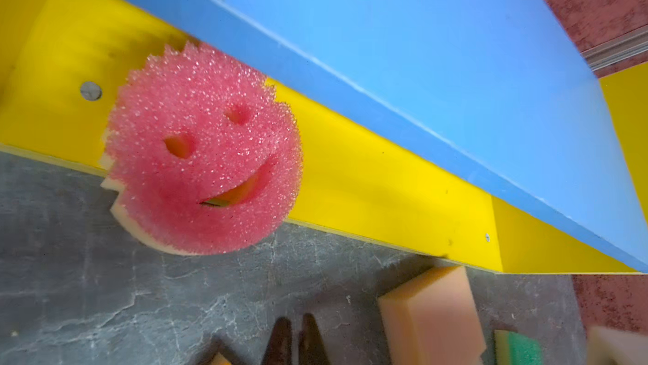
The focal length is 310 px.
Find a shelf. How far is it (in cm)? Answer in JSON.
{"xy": [383, 186], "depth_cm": 28.6}
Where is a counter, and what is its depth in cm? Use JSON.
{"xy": [0, 286], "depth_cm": 13.2}
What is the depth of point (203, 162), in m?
0.146
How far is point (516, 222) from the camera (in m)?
0.386
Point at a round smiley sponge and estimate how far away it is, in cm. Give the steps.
Location: (201, 152)
Edge pixels: (104, 145), (301, 152)
Apparent size = √((301 - 104)² + (152 - 145)²) = 197 px
Actual size ≈ 9.7 cm
Depth = focal length × actual size / apparent size = 310 × 9.7 / 197 = 15.3 cm
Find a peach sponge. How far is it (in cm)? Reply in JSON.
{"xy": [431, 335], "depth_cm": 24.6}
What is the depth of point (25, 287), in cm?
13.7
